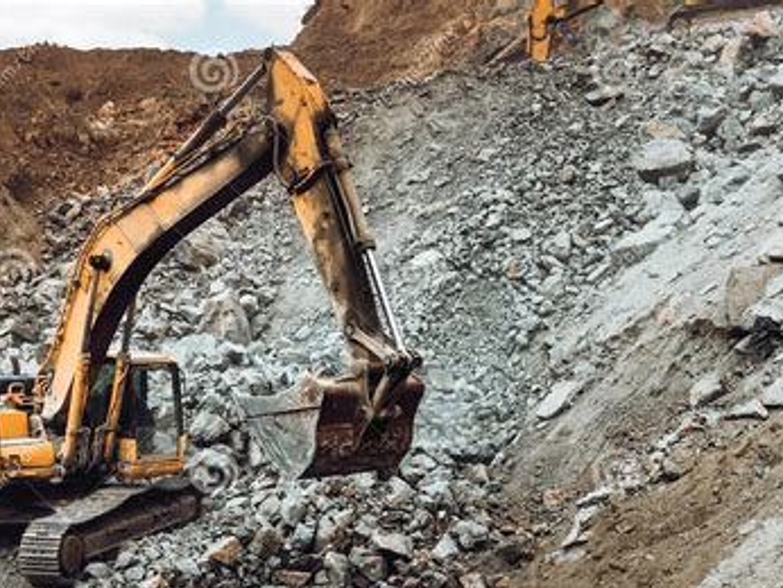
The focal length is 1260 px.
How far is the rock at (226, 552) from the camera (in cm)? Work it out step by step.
Edge pixels: (205, 553), (242, 553)
Real size ≈ 23.6 cm
Size in the image = 242 - 205 = 37 px
Distance from the camera = focal length · real size / size in the image = 1260 · 23.6 / 37 = 803.7 cm
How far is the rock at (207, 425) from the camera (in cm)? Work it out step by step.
Edge pixels: (188, 427), (231, 427)
Real size ≈ 33.5 cm
Size in the image = 231 - 188 = 43 px
Distance from the camera = focal length · real size / size in the image = 1260 · 33.5 / 43 = 981.6 cm
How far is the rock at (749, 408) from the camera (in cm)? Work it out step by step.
Edge pixels: (723, 415), (768, 415)
Real size ≈ 27.5 cm
Size in the image = 768 - 723 = 45 px
Distance from the camera = focal length · real size / size in the image = 1260 · 27.5 / 45 = 770.0 cm
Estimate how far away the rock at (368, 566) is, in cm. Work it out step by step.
Edge pixels: (350, 554), (387, 575)
Real size ≈ 27.4 cm
Size in the image = √((387 - 350)² + (575 - 554)²) = 43 px
Distance from the camera = focal length · real size / size in the image = 1260 · 27.4 / 43 = 802.9 cm
